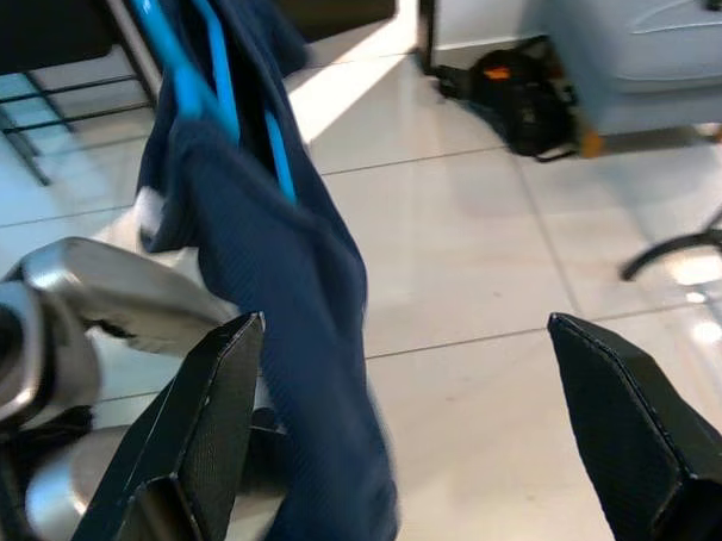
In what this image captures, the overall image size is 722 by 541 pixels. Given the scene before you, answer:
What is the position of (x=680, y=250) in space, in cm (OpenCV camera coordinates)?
(62.7, -3.9, 92.0)

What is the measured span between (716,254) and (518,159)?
47.2cm

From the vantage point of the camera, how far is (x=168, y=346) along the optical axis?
58.3 cm

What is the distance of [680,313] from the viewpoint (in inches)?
36.56

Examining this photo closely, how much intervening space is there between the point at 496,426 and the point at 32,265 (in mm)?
753

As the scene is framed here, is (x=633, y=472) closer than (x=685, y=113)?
Yes

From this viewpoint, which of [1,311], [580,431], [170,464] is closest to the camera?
[170,464]

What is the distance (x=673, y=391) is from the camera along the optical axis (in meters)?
0.080

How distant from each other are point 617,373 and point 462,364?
0.881 m

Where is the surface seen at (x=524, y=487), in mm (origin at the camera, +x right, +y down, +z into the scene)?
(282, 373, 818)

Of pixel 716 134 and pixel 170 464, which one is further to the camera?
pixel 716 134

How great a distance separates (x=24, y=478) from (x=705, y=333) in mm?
1064

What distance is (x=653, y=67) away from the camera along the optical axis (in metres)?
0.880

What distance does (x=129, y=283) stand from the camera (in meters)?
0.484

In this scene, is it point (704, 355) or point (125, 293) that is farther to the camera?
point (704, 355)

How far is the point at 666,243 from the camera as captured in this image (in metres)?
0.919

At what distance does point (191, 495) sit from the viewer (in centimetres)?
7.0

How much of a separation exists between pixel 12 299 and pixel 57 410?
3.67 inches

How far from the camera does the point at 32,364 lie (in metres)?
0.349

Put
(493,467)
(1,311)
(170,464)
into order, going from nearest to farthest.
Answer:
(170,464)
(1,311)
(493,467)

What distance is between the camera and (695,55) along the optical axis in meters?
0.876

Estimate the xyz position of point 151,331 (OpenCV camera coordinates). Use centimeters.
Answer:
(-23.3, 6.8, 53.8)
